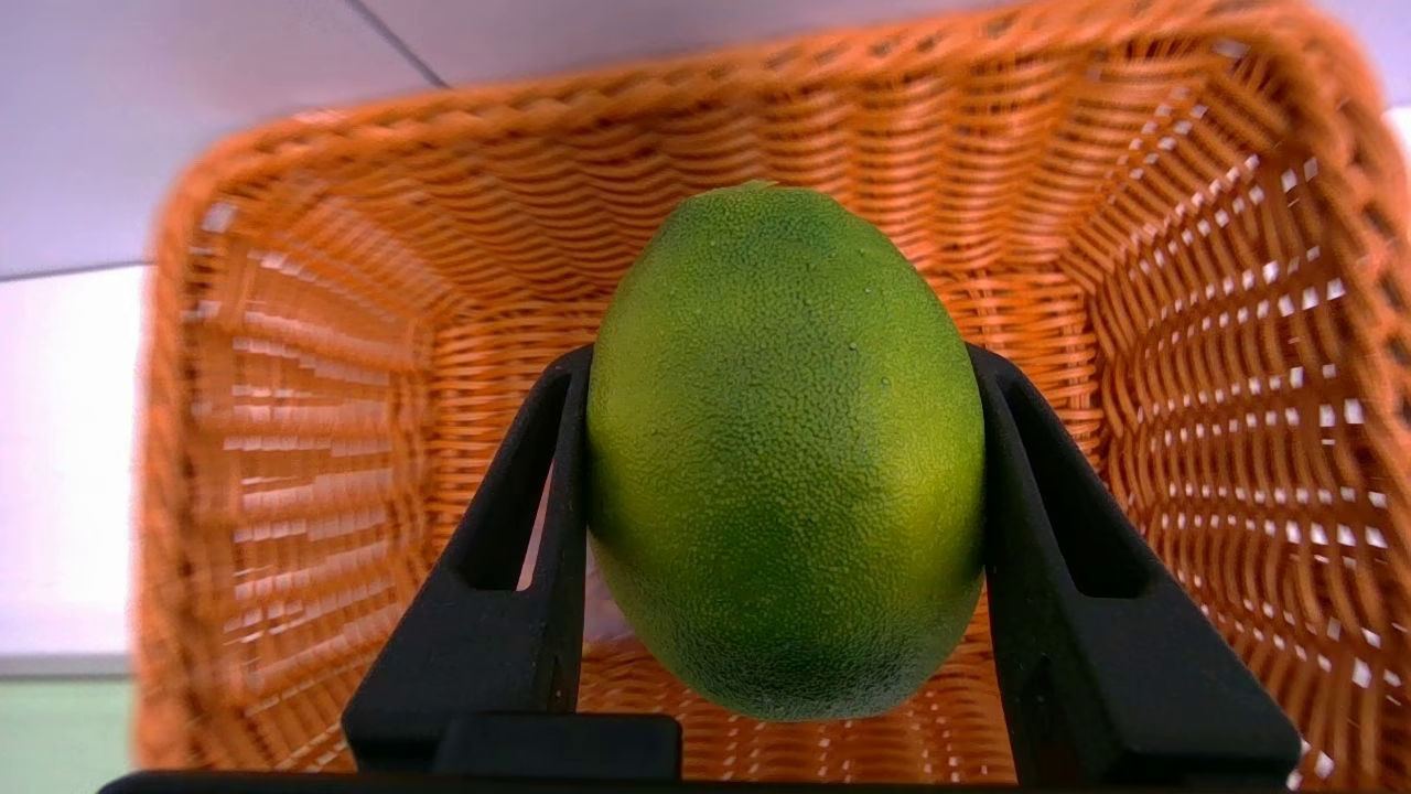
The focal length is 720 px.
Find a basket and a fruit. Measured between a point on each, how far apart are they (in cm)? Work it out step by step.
Basket: pixel (1119, 161), depth ≈ 18.9 cm
Fruit: pixel (786, 422), depth ≈ 9.7 cm
Offset in the image plane ≈ 11.9 cm
Depth offset = 18.9 - 9.7 = 9.2 cm
Distance = √(offset in the image plane² + depth offset²) = √(11.9² + 9.2²) = 15.0 cm
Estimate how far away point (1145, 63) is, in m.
0.162
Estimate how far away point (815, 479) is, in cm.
9.6
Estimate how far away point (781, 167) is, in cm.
19.3
